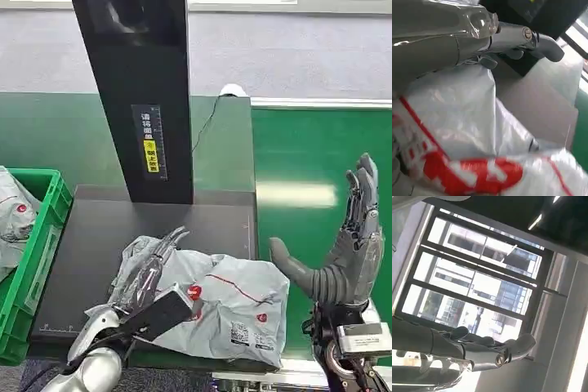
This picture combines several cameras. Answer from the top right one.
What's the depth to the spot at <497, 57>? Answer in a sentence.
Answer: It's about 13.5 inches away.
What's the depth to the spot at <526, 124>? Answer in a sentence.
Answer: It's about 10.2 inches away.
What's the depth to the spot at <550, 32>? Answer in a sentence.
Answer: It's about 10.6 inches away.
